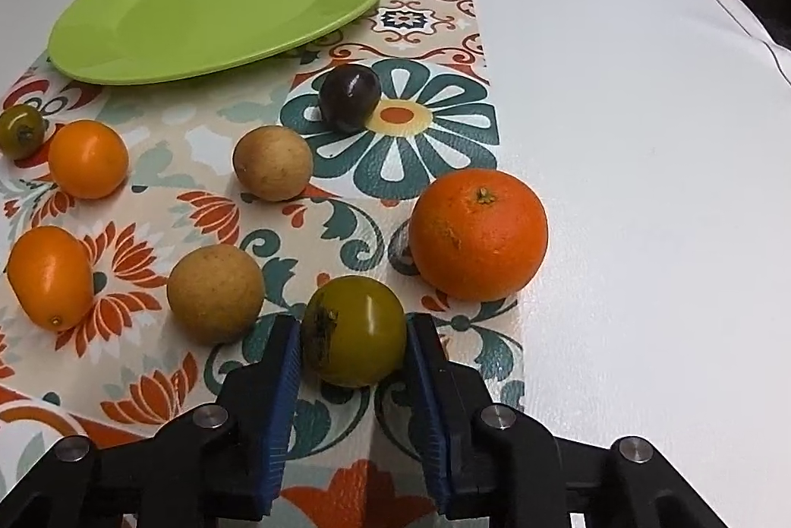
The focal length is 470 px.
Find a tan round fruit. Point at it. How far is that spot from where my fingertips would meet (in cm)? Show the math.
Where the fingertips would meet: pixel (357, 331), depth: about 12.9 cm
Tan round fruit: pixel (215, 292), depth: about 12.1 cm
Ahead = object depth - fingertip depth = 12.1 - 12.9 = -0.8 cm
Right of the fingertips: about -3.8 cm
Down from the fingertips: about -1.2 cm
Total distance = sqrt(ahead^2 + right^2 + down^2) = sqrt((-0.8)^2 + (-3.8)^2 + (-1.2)^2) = 4.1 cm
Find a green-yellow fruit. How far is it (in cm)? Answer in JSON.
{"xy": [354, 330], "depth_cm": 11.0}
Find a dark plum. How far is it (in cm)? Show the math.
Location: (348, 98)
Edges: (349, 63), (349, 135)
Size in pixels = 135 - 63 = 72 px
Physical size: about 2.9 cm
Depth = focal length * physical size / size in pixels = 470 * 2.9 / 72 = 18.9 cm
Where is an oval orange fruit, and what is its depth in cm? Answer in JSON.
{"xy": [51, 276], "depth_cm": 12.1}
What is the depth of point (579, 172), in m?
0.175
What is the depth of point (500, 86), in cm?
21.2
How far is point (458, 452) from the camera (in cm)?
7.2
